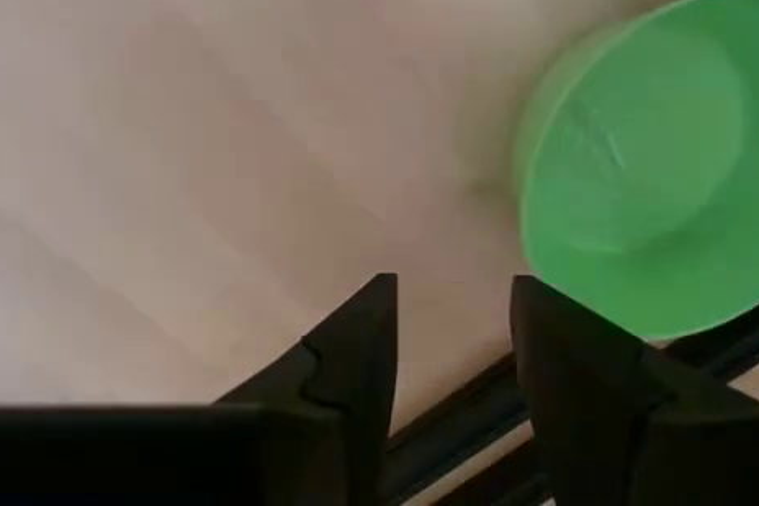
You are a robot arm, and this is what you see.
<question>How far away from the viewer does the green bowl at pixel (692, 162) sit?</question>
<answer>21.2 centimeters.</answer>
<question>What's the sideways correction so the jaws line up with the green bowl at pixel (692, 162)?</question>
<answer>10.2 centimeters right.</answer>
